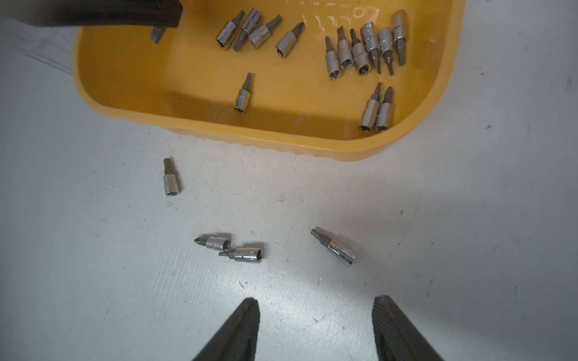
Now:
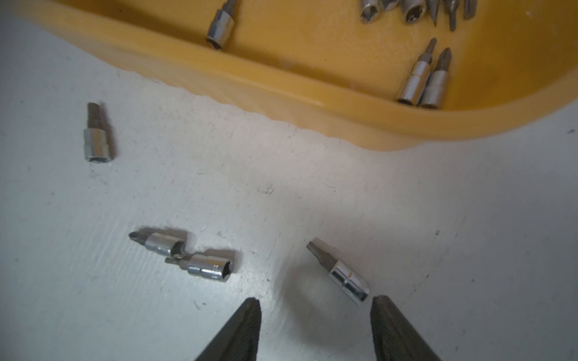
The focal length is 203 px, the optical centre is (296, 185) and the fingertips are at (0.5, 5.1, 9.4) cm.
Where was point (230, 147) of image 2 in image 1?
[254, 173]
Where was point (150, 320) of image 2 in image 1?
[211, 298]
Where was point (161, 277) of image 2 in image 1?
[216, 267]
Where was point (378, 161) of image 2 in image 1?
[354, 168]
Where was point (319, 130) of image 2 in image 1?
[311, 154]
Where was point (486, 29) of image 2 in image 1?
[412, 69]
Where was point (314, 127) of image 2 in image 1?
[307, 153]
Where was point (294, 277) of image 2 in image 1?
[305, 256]
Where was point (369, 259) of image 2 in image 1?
[356, 236]
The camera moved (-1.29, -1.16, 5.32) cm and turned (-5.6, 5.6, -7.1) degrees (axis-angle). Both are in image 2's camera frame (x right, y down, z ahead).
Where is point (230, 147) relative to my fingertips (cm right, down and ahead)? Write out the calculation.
In image 1: (254, 173)
Lens distortion: small
Corrected for the turn = (254, 173) rotated by (5.6, -5.6, 7.1) degrees = (235, 146)
Shift in x = 235 - 230 = 5 px, too small to triangulate
Depth ≈ 12.0 cm
Right of the camera = (x - centre x) * depth / focal length = (230 - 296) * 12.0 / 203 = -3.9 cm
Down from the camera = (y - centre y) * depth / focal length = (147 - 185) * 12.0 / 203 = -2.2 cm
From the fingertips = (right, down, depth) - fingertips = (-3.9, -2.2, 12.0) - (0.5, 5.1, 9.4) = (-4.4, -7.3, 2.6) cm
Would closing now pinch that exact spot? no
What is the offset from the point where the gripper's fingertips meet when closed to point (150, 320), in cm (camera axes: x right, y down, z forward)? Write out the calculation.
In image 1: (211, 298)
Lens distortion: small
Corrected for the turn = (211, 298) rotated by (5.6, -5.6, 7.1) degrees = (179, 266)
Shift in y = 266 - 320 = -54 px
Pixels from centre = 266 - 185 = 81 px
Depth = (focal length * move down - pixels from centre * move ahead) / shift = (203 * (-1.16) - 81 * 5.32) / (-54) = (-235.48 - 430.92) / (-54) = -666.4 / (-54) = 12.3 cm
Right of the camera ≈ -9.0 cm
Down from the camera ≈ 7.7 cm
From the fingertips = (right, down, depth) - fingertips = (-9.0, 7.7, 12.3) - (0.5, 5.1, 9.4) = (-9.5, 2.6, 2.9) cm
Would closing now pinch that exact spot? no
